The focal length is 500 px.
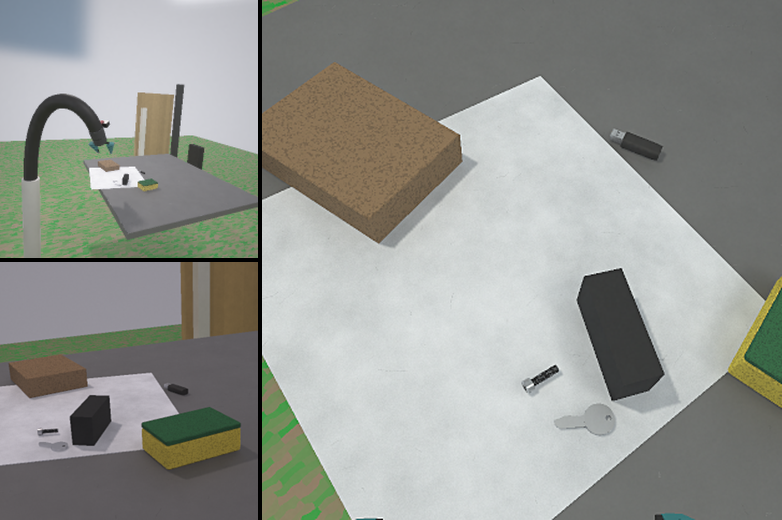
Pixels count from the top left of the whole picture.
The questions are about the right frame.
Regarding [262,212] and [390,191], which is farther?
[262,212]

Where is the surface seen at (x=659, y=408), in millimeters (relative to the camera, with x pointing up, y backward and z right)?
(-101, -332, 93)

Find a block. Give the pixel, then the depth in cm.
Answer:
(618, 334), 31.8 cm

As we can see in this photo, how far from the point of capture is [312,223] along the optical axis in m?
0.396

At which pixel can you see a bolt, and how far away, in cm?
[539,378], 33.3 cm

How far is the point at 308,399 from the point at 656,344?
23.7 centimetres

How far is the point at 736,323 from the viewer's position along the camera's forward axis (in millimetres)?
367

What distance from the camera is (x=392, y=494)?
301 millimetres

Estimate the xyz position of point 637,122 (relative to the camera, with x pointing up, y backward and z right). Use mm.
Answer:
(127, -468, 107)

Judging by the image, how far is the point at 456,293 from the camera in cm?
37.0

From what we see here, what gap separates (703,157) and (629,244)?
123 millimetres

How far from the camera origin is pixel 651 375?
30.5 cm

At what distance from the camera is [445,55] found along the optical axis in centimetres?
50.1

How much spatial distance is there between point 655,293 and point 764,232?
0.385ft

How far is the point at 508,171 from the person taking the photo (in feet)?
1.413

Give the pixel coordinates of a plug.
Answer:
[637, 144]

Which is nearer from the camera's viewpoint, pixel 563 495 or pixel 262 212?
pixel 563 495

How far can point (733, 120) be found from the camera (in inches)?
18.76

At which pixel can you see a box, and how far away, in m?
(353, 150), 0.392 m

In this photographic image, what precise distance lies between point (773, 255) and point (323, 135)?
0.367 m

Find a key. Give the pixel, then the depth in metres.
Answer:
(589, 421), 0.323 metres
